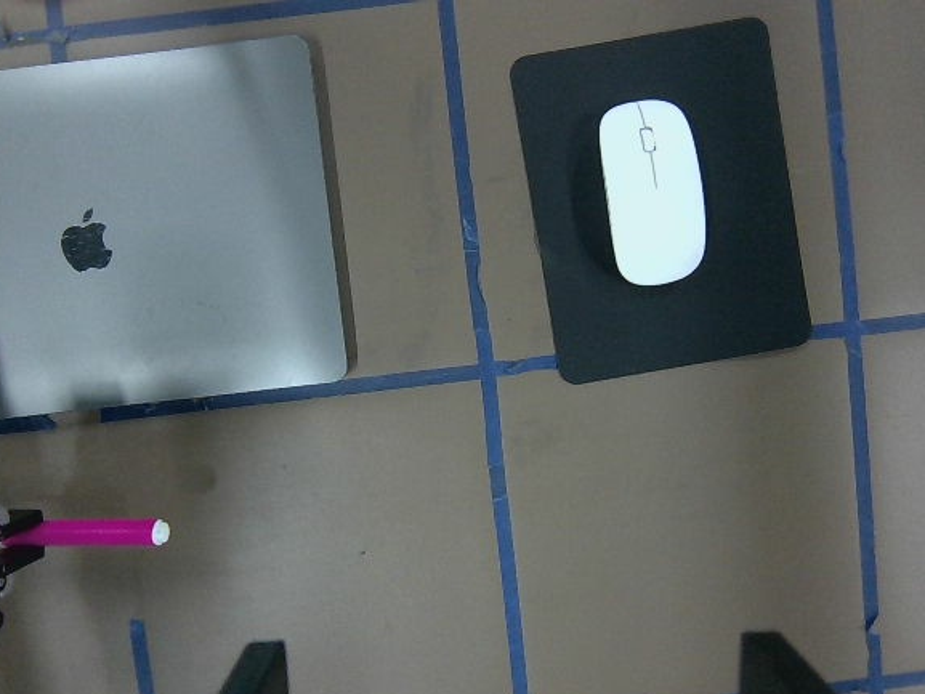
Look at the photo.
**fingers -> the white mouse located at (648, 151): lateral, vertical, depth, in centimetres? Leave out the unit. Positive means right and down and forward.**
+10.5, -16.5, +31.1

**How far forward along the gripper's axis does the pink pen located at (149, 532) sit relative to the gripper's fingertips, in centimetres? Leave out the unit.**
25.7

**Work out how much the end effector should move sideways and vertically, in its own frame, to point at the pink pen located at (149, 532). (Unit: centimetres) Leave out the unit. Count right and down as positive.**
-18.5, +5.5

